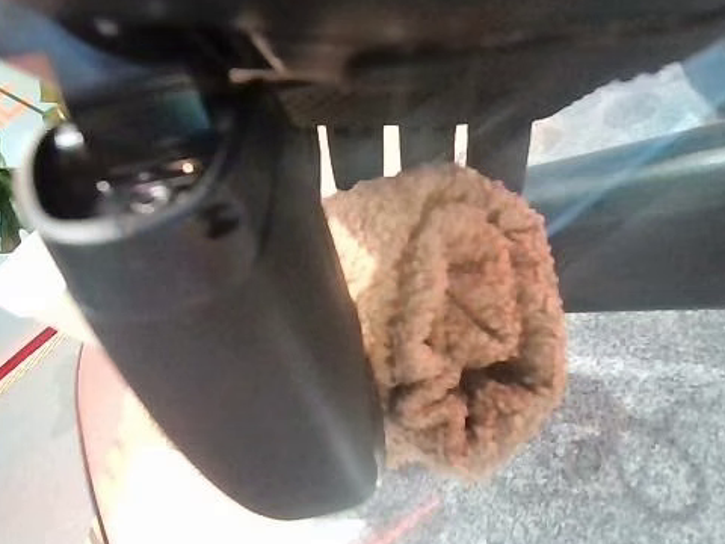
Depth of the point at (227, 455) from the viewer, in millimetres? A rough figure will do.

75 mm

Report the depth value at the point at (339, 469). Measure in millimetres. A rough figure will do.

80 mm

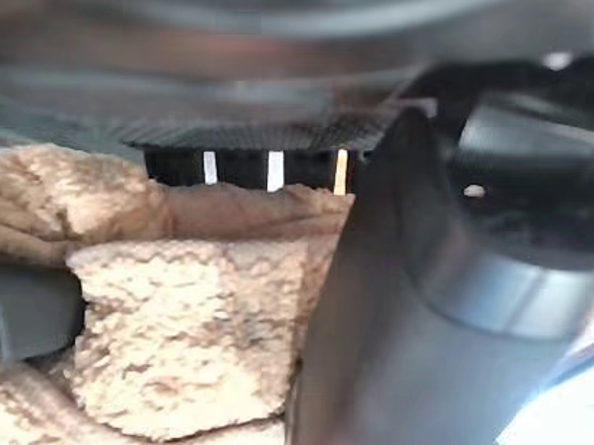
Depth of the point at (444, 439) from the viewer, in millimetres? A rough figure will do.

69 mm

Report the depth value at the point at (220, 283). Measure in millimetres. A rough figure will do.

96 mm

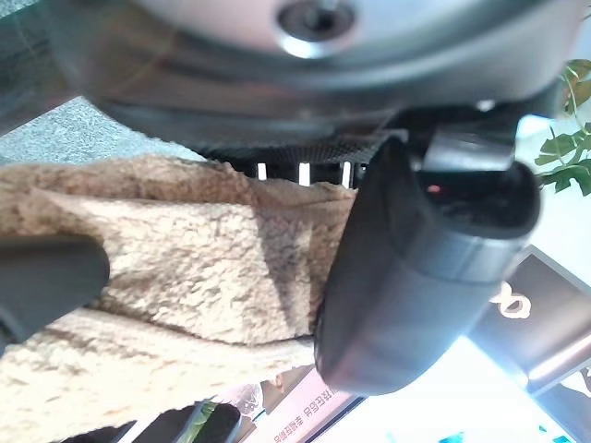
Depth of the point at (164, 239) from the viewer, in millimetres? A rough figure will do.

93 mm

Report the depth value at the point at (332, 272). Measure in millimetres. A rough figure will do.

82 mm

